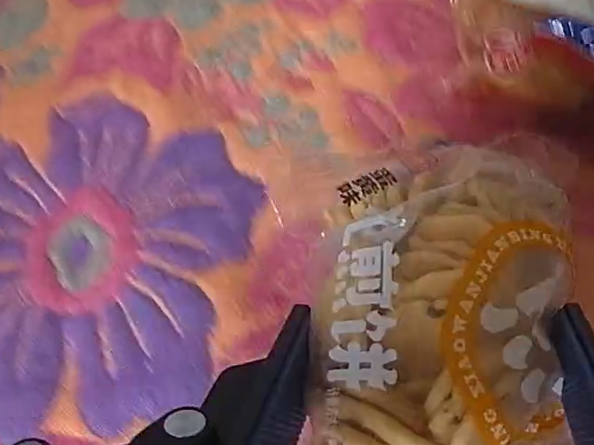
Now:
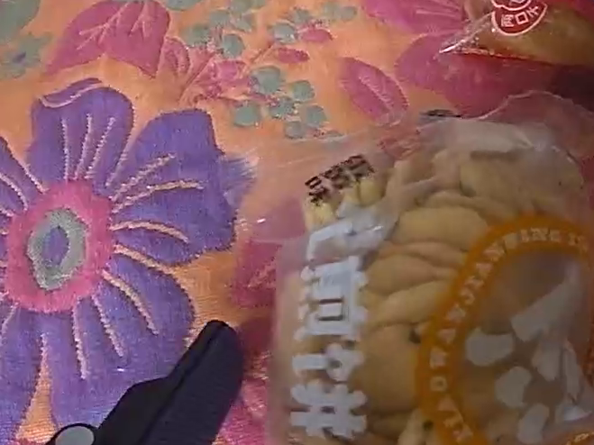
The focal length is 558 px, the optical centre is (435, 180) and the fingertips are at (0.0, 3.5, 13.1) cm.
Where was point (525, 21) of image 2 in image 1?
[514, 64]
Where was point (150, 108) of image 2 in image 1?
[166, 125]
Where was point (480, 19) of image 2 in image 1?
[473, 59]
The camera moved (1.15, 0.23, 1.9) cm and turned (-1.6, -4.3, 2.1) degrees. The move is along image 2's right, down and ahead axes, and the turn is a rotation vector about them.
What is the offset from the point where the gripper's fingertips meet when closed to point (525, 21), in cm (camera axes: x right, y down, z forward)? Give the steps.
Match in image 1: (514, 64)
Lens distortion: small
Corrected for the turn = (514, 64) rotated by (1.6, 4.3, -2.1) degrees = (553, 42)
Parallax in x = 553 - 525 = 28 px
Pixels from centre = 553 - 435 = 118 px
Depth = (focal length * move right - pixels from centre * move ahead) / parallax = (558 * 1.15 - 118 * 1.9) / 28 = (641.7 - 224.2) / 28 = 417.5 / 28 = 14.9 cm
Right of the camera ~ 2.5 cm
Down from the camera ~ -4.4 cm
Offset = (right, down, depth) - fingertips = (2.5, -4.4, 14.9) - (0.0, 3.5, 13.1) = (2.5, -7.9, 1.8) cm
Is that point where the fingertips would close? no
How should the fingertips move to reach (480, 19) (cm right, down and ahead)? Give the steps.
Match in image 1: (473, 59)
Lens distortion: small
Corrected for the turn = (473, 59) rotated by (1.6, 4.3, -2.1) degrees = (511, 39)
Parallax in x = 511 - 480 = 31 px
Pixels from centre = 511 - 435 = 76 px
Depth = (focal length * move right - pixels from centre * move ahead) / parallax = (558 * 1.15 - 76 * 1.9) / 31 = (641.7 - 144.4) / 31 = 497.3 / 31 = 16.0 cm
Right of the camera ~ 1.4 cm
Down from the camera ~ -4.8 cm
Offset = (right, down, depth) - fingertips = (1.4, -4.8, 16.0) - (0.0, 3.5, 13.1) = (1.4, -8.3, 2.9) cm
Is that point where the fingertips would close? no
